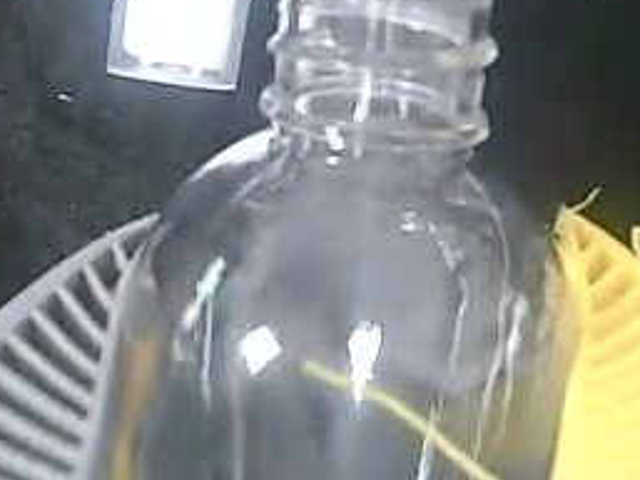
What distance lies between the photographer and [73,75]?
17.3cm

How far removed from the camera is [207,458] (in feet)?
0.339

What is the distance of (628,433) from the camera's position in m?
0.099

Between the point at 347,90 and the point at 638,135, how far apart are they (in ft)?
0.234

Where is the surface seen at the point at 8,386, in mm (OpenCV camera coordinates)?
(-27, 12, 100)

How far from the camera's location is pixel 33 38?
0.173 m

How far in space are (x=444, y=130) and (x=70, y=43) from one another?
3.39 inches

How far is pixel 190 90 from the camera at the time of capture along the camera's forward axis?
0.560 feet

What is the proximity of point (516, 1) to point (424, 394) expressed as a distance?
80mm

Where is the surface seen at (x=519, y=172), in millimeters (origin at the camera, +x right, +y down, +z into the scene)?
(29, -10, 165)

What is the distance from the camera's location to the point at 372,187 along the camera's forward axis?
4.16 inches

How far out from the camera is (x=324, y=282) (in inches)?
4.05

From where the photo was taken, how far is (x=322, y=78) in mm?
107

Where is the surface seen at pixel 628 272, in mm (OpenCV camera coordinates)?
(31, 3, 117)

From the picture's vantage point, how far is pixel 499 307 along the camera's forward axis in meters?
0.104

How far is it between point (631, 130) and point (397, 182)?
0.069 metres
